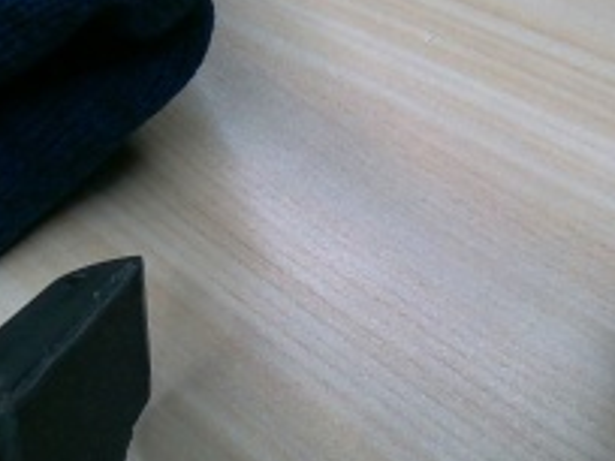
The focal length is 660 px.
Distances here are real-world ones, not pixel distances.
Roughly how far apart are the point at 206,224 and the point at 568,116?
76mm

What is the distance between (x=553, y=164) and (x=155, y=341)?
3.22 inches

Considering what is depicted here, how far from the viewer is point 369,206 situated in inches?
4.89

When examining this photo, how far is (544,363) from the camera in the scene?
107 mm

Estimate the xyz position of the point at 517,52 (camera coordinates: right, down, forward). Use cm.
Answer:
(4.6, -3.9, 14.0)

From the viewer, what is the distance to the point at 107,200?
129 millimetres

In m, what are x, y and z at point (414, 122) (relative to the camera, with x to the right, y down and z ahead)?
(0.022, -0.022, 0.133)

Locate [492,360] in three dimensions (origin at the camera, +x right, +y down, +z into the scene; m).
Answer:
(0.031, 0.022, 0.108)

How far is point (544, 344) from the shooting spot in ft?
0.356

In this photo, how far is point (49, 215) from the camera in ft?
0.424

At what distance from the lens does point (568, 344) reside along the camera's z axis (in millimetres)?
108

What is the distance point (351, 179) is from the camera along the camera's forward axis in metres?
0.127

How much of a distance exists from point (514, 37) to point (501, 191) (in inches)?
1.60

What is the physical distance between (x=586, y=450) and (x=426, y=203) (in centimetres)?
5.1

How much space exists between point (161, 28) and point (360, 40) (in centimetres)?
4.8

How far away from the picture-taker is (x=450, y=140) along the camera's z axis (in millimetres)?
130

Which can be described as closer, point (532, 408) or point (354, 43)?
point (532, 408)

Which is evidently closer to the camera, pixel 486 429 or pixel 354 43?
pixel 486 429

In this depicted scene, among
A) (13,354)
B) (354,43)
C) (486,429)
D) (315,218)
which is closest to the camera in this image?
(13,354)

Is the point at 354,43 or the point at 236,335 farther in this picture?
the point at 354,43

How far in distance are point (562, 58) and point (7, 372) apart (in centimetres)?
12.3

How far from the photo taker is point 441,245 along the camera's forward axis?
11.9 centimetres

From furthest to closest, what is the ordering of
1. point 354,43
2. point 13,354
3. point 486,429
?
point 354,43 > point 486,429 > point 13,354
